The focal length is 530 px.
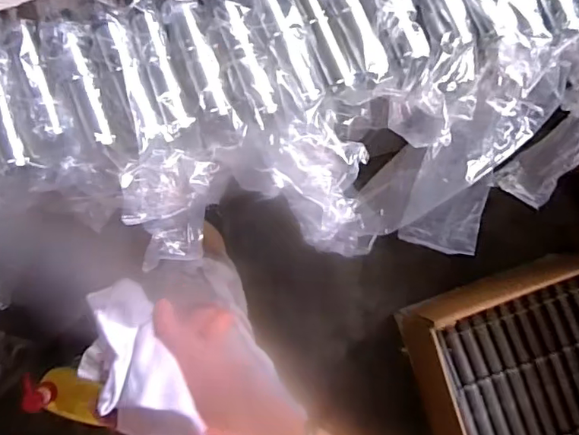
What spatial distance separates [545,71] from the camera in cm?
48.4

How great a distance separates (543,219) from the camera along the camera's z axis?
1056mm

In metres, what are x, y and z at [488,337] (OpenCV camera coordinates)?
(0.348, 0.209, 0.980)

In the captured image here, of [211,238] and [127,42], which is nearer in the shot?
[127,42]

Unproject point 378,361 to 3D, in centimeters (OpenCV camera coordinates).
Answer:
(16.3, 26.9, 103.3)

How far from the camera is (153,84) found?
1.416 feet

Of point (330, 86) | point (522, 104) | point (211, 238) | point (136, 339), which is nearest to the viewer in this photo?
point (136, 339)

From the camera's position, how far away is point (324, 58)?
448mm

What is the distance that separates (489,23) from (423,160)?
0.13m

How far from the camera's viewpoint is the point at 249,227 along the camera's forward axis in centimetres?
103.1

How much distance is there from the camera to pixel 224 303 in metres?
0.56

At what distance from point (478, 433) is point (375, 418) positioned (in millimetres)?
175

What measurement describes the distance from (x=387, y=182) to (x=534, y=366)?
0.64 metres

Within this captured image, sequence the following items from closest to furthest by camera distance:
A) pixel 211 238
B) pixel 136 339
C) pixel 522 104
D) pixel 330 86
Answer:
pixel 136 339
pixel 330 86
pixel 522 104
pixel 211 238

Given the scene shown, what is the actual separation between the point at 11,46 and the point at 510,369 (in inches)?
36.51

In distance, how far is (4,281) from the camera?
1.713 ft

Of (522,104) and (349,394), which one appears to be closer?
(522,104)

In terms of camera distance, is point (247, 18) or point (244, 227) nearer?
point (247, 18)

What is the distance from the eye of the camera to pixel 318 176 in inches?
18.43

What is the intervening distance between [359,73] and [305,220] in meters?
0.13

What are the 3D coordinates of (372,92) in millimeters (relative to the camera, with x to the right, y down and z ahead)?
(69, -108, 455)

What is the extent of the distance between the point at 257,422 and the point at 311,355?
26.48 inches

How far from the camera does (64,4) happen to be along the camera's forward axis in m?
0.43
